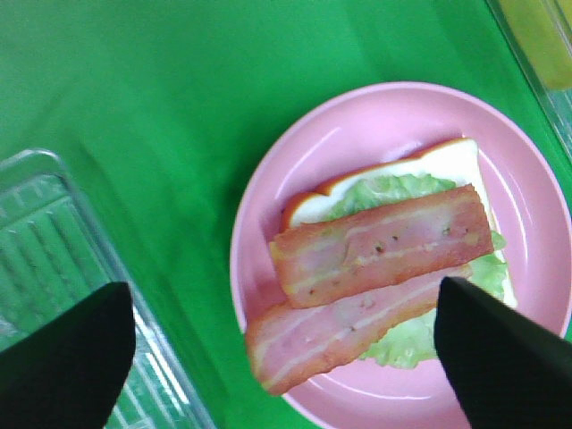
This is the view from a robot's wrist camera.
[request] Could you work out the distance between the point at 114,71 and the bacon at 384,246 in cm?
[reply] 18.5 cm
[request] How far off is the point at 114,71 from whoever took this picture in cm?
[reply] 25.7 cm
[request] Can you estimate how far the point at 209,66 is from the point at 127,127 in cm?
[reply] 6.1 cm
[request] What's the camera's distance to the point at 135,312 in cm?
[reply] 25.6 cm
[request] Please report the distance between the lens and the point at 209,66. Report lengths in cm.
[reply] 26.7 cm
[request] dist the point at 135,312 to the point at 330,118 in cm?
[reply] 15.8 cm
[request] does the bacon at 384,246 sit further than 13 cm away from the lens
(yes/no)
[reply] yes
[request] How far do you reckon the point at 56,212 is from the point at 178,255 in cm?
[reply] 7.1 cm
